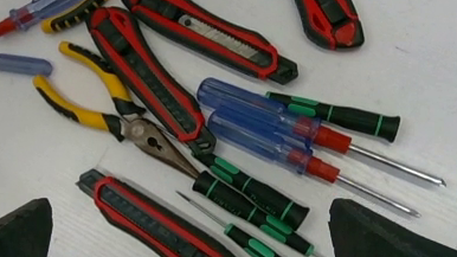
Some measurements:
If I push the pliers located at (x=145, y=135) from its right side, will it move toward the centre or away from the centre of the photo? Away from the centre
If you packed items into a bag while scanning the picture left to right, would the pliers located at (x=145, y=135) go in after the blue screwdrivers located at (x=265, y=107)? No
